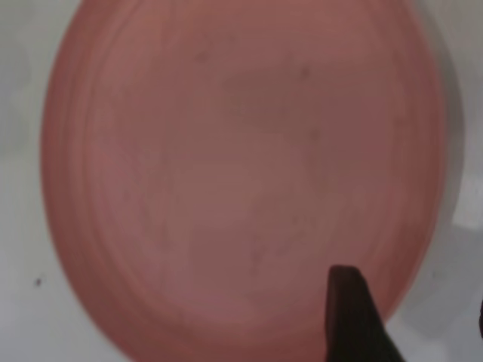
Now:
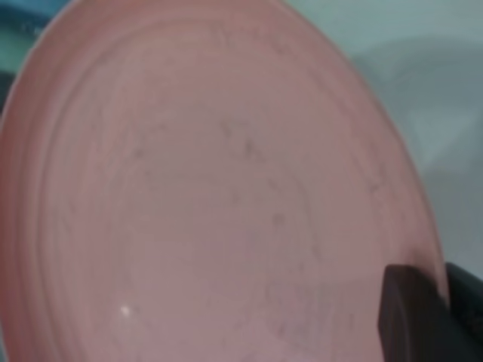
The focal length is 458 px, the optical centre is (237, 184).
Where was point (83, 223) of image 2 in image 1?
out of view
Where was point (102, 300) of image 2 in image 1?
out of view
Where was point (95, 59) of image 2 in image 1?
out of view
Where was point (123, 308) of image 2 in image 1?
out of view
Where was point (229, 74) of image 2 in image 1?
out of view
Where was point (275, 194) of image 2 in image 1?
out of view
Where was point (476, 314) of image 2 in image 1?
on the gripper
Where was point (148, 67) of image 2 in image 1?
out of view
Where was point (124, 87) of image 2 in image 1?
out of view
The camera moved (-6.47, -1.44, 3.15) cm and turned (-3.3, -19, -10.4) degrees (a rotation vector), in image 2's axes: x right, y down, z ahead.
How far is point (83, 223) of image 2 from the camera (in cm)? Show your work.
Match in image 1: out of view, so can't triangulate
Estimated depth ≈ 20.3 cm
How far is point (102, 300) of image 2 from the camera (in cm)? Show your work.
Match in image 1: out of view, so can't triangulate
Estimated depth ≈ 20.0 cm
